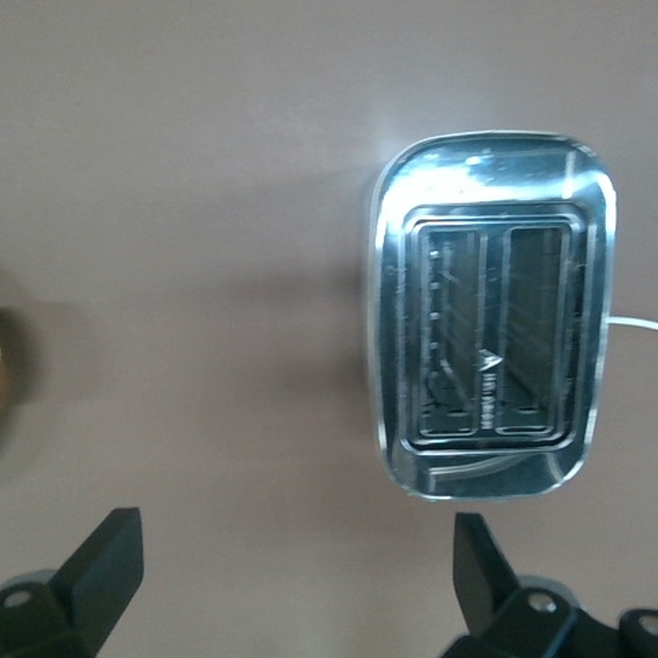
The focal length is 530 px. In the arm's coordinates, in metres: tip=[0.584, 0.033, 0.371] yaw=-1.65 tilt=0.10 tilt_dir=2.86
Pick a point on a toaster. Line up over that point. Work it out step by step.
Toaster: pixel (492, 350)
Where the gripper would land: (330, 311)
Error right in the picture ≈ 0.112 m
Error up in the picture ≈ 0.006 m (as if seen from straight overhead; perspective puts the point's pixel below the landing spot)
Picture right, in the arm's axes = (cos(yaw), sin(yaw)) = (cos(-1.65), sin(-1.65)) = (-0.079, -0.997)
Picture up, in the arm's axes = (-sin(yaw), cos(yaw)) = (0.997, -0.079)
Move = error right * picture right + error up * picture up = 0.112 * (-0.079, -0.997) + 0.006 * (0.997, -0.079) = (-0.003, -0.112) m
Goal = tip + move = (0.584, 0.033) + (-0.003, -0.112) = (0.581, -0.079) m
Length of the move = sqrt((-0.003)^2 + (-0.112)^2) = 0.112 m
Lined up before moving (within 0.02 m)? 0.112 >= 0.02, so no
